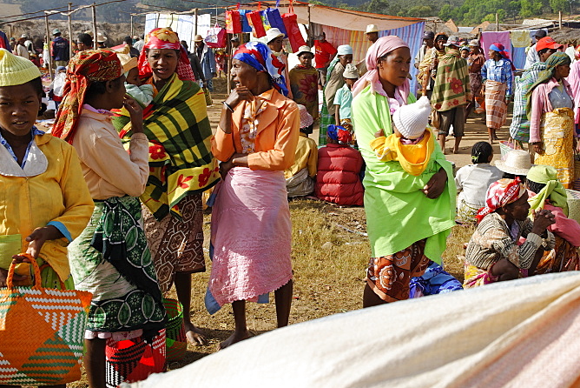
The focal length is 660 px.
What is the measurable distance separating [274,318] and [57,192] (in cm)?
220

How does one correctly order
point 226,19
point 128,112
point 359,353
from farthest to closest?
point 226,19 → point 128,112 → point 359,353

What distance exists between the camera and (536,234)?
3818 millimetres

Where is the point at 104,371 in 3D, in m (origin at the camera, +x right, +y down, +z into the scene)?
(-0.92, 0.88, 3.35)

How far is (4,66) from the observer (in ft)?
8.86

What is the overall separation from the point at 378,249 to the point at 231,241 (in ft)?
2.83

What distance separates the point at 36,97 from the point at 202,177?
127 cm

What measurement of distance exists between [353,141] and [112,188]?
570 cm

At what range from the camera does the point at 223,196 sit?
397 centimetres

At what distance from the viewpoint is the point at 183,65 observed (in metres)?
4.45

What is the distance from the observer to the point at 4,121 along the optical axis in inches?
107

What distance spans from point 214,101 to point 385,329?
58.5 ft

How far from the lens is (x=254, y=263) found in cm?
385

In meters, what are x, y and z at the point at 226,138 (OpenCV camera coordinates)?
(-0.38, -0.33, 3.93)

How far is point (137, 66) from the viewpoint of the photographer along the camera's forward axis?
13.0 feet

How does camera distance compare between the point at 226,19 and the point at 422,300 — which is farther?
the point at 226,19

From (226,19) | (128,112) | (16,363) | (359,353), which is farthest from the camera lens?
(226,19)

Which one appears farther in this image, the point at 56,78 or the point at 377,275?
the point at 56,78

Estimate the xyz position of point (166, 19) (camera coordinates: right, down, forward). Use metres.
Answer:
(-3.77, -5.34, 20.44)

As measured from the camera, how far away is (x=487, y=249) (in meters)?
3.66

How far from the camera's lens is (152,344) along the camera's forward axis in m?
3.34

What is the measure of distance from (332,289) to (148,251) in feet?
6.95

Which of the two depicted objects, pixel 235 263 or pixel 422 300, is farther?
pixel 235 263
